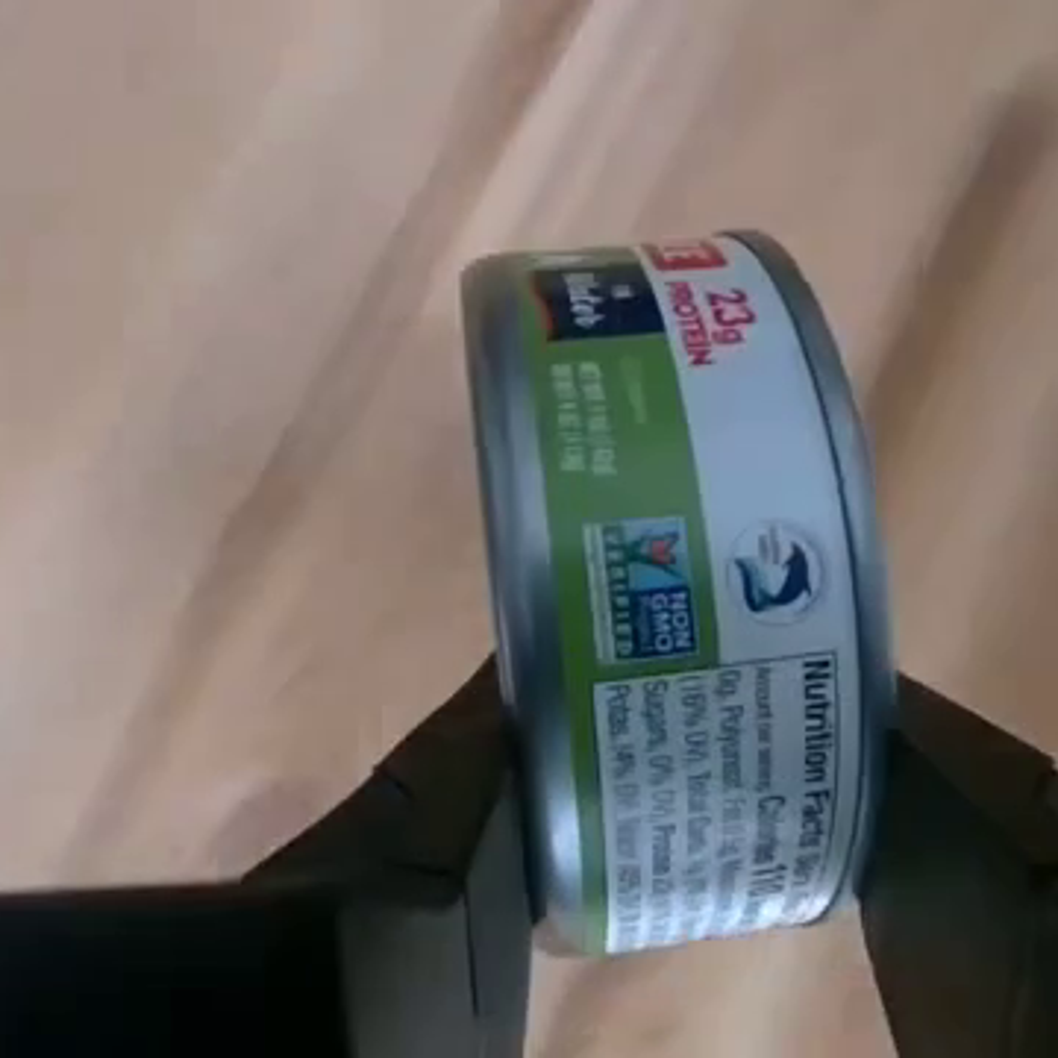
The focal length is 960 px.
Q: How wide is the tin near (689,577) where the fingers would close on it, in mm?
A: 34
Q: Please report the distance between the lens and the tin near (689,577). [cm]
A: 8.1
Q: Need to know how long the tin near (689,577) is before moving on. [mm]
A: 68
